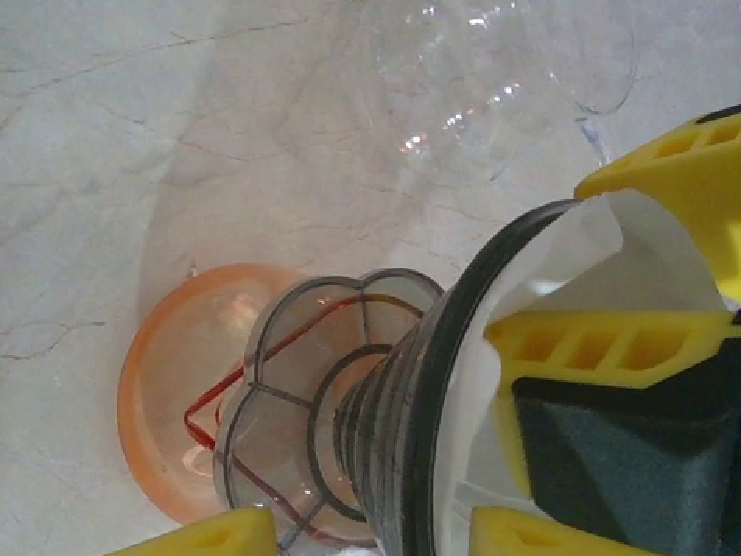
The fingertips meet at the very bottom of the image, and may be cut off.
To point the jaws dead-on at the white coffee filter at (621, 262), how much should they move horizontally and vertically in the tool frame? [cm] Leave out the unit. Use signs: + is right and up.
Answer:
(5.0, 2.7)
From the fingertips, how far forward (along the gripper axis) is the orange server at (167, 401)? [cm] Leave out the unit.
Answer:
12.1
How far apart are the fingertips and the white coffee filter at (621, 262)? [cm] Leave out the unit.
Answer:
7.3
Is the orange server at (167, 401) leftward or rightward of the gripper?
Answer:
left
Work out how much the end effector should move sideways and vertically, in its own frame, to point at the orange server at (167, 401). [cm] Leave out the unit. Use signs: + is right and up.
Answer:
(-7.5, -5.8)
